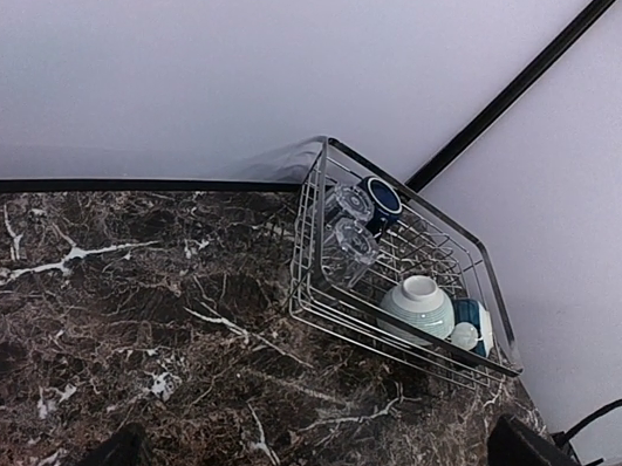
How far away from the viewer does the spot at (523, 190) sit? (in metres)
0.820

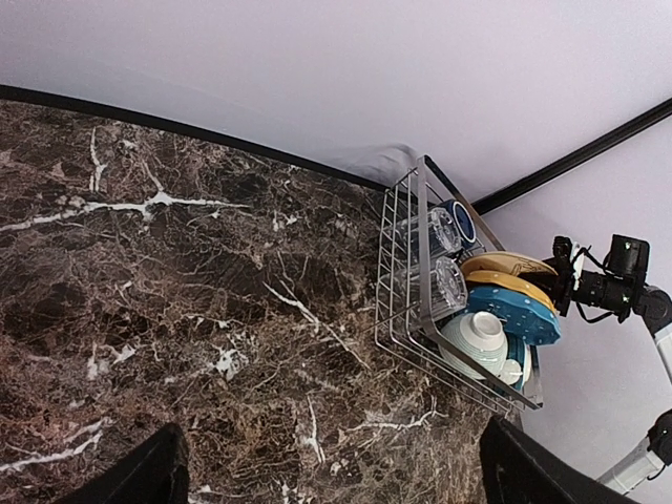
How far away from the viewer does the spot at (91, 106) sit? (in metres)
0.286

